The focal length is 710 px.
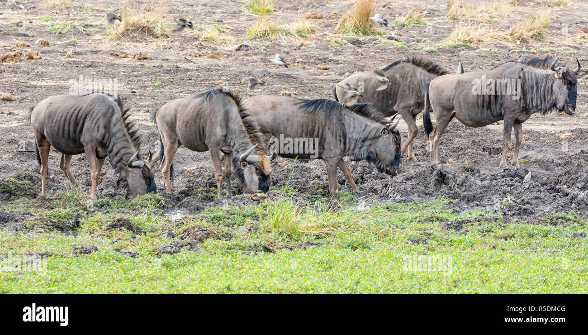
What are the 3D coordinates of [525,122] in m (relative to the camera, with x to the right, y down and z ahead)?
(4.74, -0.92, 14.62)

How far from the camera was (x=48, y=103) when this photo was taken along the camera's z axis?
960cm

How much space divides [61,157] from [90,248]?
15.5ft

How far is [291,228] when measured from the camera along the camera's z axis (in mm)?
7465

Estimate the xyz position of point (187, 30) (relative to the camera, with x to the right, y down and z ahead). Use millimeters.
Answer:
(-2866, -3693, 19219)

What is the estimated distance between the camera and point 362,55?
60.1 ft

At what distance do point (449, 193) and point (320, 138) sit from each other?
1.89 meters

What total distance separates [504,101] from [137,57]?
936 centimetres

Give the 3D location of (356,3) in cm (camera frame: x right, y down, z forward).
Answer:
(176, -459, 2006)

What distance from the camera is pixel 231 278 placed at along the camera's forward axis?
19.1 feet

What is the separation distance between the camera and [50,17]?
792 inches

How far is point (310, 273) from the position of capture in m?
6.00

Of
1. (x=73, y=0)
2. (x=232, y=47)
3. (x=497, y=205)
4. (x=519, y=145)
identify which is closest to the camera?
(x=497, y=205)

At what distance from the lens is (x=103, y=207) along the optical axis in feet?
28.6

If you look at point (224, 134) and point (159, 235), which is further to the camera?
point (224, 134)

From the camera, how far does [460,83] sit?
454 inches

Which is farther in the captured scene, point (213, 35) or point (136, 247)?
point (213, 35)

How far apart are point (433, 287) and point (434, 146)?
6094mm

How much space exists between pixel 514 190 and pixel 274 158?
10.6ft

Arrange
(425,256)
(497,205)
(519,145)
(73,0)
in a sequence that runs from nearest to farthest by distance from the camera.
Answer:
(425,256) → (497,205) → (519,145) → (73,0)

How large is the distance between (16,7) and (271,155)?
14741 mm

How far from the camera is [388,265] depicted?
6305 mm

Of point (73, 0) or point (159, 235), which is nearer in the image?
point (159, 235)
